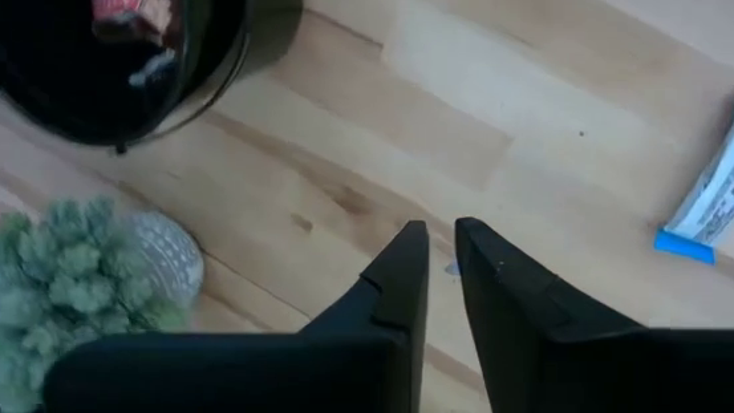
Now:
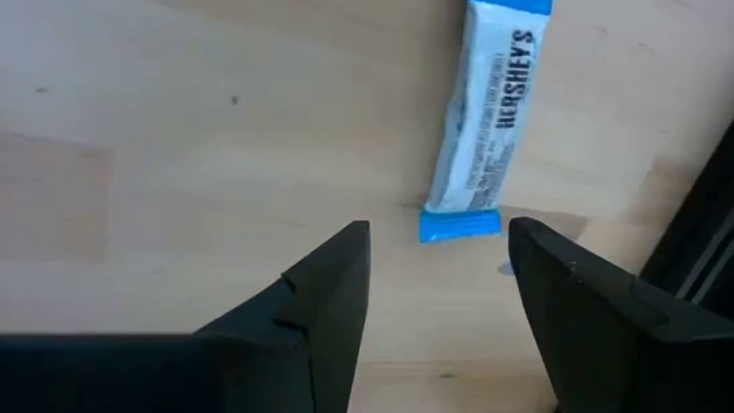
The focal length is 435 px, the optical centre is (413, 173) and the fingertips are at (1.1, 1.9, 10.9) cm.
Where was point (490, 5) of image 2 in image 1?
out of view
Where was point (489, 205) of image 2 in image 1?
[709, 242]
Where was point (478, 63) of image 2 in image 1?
[730, 152]
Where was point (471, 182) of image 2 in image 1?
[701, 221]
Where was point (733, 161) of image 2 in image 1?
out of view
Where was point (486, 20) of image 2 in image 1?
out of view
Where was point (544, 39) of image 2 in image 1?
out of view
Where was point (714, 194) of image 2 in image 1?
out of view
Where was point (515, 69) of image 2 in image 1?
out of view
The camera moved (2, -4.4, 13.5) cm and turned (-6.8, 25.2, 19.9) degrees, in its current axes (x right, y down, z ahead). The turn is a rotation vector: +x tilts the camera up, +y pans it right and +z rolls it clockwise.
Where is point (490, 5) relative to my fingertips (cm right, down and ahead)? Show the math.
Match in image 1: out of view, so can't triangulate
Estimated depth ≈ 12.8 cm
Right of the camera = (x - centre x) · depth / focal length = (490 - 413) · 12.8 / 435 = 2.3 cm
Down from the camera = (y - centre y) · depth / focal length = (5 - 173) · 12.8 / 435 = -4.9 cm
From the fingertips = (right, down, depth) - fingertips = (2.3, -4.9, 12.8) - (1.1, 1.9, 10.9) = (1.2, -6.8, 1.9) cm
Would closing now pinch that exact spot? no
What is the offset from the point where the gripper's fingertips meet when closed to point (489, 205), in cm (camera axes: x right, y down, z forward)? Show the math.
Match in image 1: (709, 242)
Lens distortion: small
With the camera's turn undone = (709, 242) rotated by (6.8, -25.2, -19.9) degrees = (481, 126)
Disparity in y = 126 - 205 = -79 px
Pixels from centre = 126 - 173 = -47 px
Depth = (focal length · move down - pixels from centre · move ahead) / disparity = (435 · (-4.4) - (-47) · 13.5) / (-79) = (-1914 - (-634.5)) / (-79) = -1279.5 / (-79) = 16.2 cm
Right of the camera = (x - centre x) · depth / focal length = (489 - 413) · 16.2 / 435 = 2.8 cm
Down from the camera = (y - centre y) · depth / focal length = (205 - 173) · 16.2 / 435 = 1.2 cm
From the fingertips = (right, down, depth) - fingertips = (2.8, 1.2, 16.2) - (1.1, 1.9, 10.9) = (1.7, -0.7, 5.3) cm
Would closing now pinch that exact spot? no
